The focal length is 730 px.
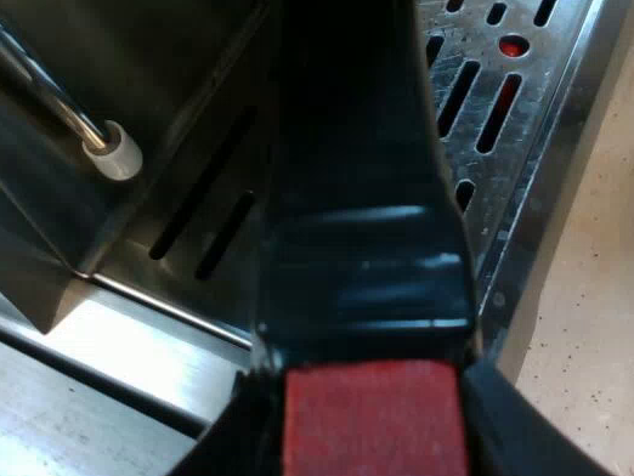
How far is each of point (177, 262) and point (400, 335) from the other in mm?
153

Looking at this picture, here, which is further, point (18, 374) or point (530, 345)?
point (530, 345)

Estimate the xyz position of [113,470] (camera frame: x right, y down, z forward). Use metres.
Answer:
(-0.055, 0.063, 0.203)

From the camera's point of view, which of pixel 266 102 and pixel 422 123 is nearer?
pixel 422 123

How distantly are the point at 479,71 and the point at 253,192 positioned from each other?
93 mm

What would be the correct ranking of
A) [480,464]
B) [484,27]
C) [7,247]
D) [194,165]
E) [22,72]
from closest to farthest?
1. [480,464]
2. [22,72]
3. [7,247]
4. [194,165]
5. [484,27]

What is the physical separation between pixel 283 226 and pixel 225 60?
0.19 metres

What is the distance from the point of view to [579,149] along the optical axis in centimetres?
25.7

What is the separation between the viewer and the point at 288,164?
0.318ft

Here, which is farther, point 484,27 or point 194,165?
point 484,27

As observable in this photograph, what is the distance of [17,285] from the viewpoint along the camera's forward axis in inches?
8.16

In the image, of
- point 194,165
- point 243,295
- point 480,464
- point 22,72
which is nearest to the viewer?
point 480,464

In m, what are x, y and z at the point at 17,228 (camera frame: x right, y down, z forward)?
(-0.080, -0.002, 0.200)

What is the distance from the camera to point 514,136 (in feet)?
0.81

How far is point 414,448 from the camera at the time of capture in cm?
8.1

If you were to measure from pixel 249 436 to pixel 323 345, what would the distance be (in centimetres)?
1.5

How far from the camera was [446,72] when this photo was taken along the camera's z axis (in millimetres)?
262

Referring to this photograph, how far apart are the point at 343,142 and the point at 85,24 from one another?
4.74 inches

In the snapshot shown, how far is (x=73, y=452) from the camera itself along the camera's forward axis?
8.12 inches

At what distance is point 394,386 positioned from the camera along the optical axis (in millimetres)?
84

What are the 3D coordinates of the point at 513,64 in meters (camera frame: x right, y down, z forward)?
(0.070, -0.062, 0.262)

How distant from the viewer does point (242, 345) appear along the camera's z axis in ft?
0.70
